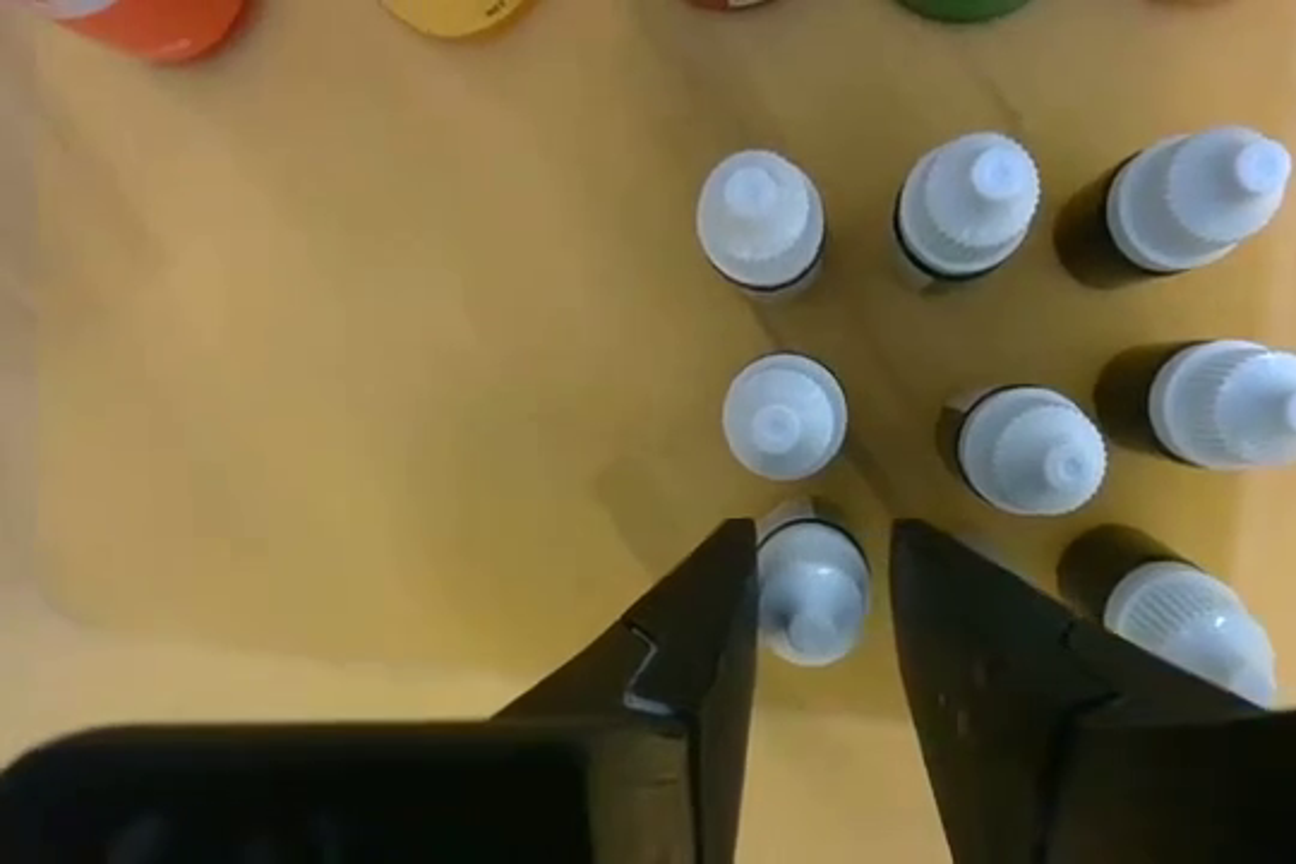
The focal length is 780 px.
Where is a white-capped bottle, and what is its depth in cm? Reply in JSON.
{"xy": [807, 584], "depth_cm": 10.1}
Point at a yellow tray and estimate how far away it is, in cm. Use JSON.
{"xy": [361, 361], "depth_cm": 14.9}
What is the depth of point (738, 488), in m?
0.145
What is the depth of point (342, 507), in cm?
15.2
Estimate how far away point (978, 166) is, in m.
0.094
